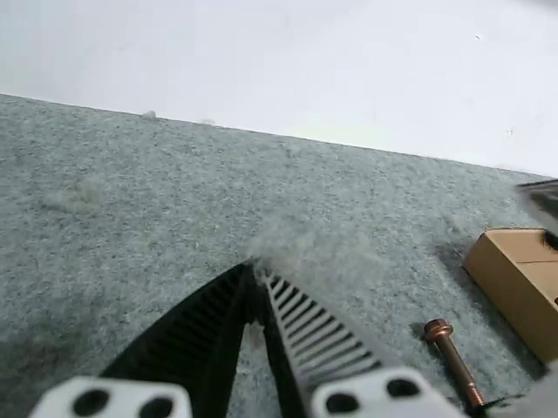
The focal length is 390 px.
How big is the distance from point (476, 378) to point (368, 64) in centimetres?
31.4

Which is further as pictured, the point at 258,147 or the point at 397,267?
the point at 258,147

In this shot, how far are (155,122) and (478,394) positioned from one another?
14.32 inches

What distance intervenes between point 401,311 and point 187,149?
24.4 cm

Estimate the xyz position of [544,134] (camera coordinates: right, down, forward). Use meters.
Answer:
(0.345, -0.096, 0.513)

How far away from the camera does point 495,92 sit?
18.28 inches

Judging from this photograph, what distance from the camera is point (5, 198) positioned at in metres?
0.278

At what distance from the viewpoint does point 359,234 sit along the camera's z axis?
0.342 metres

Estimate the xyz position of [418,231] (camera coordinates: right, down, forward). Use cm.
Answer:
(12.9, 2.2, 36.6)

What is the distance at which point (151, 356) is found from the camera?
0.283 ft

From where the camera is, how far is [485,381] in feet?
0.819

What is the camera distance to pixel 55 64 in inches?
14.73

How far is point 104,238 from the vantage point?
0.270m

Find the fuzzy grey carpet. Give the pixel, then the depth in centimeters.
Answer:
(132,192), 31.5 centimeters

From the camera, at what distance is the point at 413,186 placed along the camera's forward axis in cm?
43.3

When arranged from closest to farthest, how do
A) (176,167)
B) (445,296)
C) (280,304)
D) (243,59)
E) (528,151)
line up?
(280,304) → (445,296) → (176,167) → (243,59) → (528,151)

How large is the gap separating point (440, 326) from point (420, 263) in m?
0.078

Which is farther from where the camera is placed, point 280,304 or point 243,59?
point 243,59
